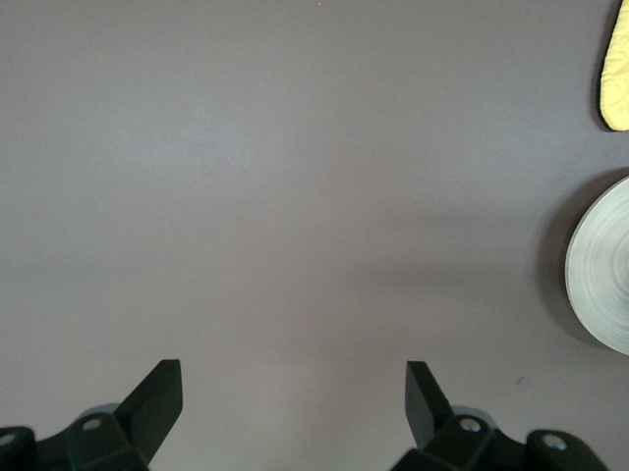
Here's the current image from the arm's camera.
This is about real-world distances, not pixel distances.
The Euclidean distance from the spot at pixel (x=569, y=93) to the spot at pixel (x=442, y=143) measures 20.1 cm.
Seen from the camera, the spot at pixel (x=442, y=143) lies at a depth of 58.0 cm.
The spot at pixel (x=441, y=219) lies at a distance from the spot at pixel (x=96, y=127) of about 55.6 cm.
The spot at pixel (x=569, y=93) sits 56.6 cm from the camera.
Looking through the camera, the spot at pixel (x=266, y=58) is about 56.4 cm away.
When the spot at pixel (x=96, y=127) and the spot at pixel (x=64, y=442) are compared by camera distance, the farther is the spot at pixel (x=96, y=127).
